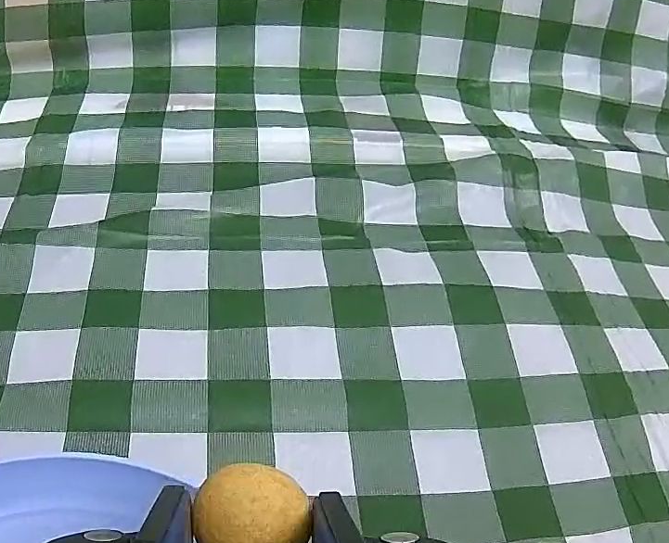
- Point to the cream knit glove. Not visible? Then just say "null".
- null
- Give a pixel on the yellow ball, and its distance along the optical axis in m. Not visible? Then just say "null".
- (x=250, y=516), 0.128 metres
